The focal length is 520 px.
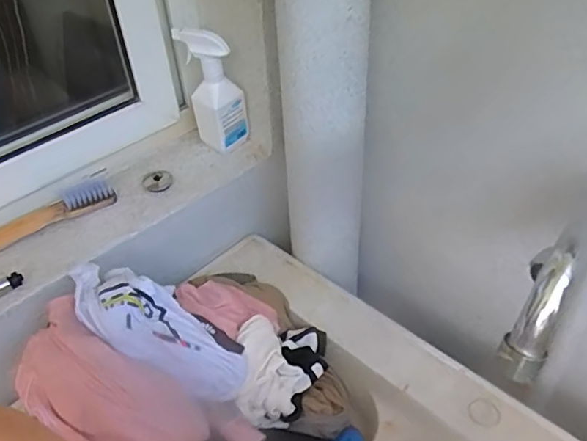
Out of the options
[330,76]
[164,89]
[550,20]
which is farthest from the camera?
[164,89]

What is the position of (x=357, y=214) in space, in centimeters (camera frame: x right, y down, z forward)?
(9.3, -0.9, 77.9)

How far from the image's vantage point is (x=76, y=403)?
53.6 centimetres

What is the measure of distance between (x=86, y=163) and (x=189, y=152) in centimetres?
16.9

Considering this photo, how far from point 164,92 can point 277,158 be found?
207 millimetres

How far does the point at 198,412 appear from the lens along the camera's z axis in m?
0.583

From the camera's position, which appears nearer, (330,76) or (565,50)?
(565,50)

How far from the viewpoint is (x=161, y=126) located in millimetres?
817

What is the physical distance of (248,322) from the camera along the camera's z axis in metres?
0.687

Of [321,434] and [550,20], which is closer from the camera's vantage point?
[550,20]

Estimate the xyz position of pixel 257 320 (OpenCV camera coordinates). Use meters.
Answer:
(-0.048, 0.131, 0.686)

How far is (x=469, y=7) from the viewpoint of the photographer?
1.905ft

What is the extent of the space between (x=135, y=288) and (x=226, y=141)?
302 mm

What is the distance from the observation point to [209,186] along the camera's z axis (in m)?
0.780

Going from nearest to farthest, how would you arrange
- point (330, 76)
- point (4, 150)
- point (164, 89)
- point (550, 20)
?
point (550, 20)
point (330, 76)
point (4, 150)
point (164, 89)

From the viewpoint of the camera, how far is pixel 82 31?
3.136 feet

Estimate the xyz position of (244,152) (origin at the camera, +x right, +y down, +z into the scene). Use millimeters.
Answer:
(-80, -110, 837)

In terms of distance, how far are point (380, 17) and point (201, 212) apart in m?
0.368

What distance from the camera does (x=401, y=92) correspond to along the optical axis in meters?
0.680

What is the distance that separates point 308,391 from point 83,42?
2.524ft

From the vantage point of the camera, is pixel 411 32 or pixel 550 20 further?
pixel 411 32

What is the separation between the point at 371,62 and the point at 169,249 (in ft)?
1.290

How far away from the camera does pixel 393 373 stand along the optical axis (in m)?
0.690
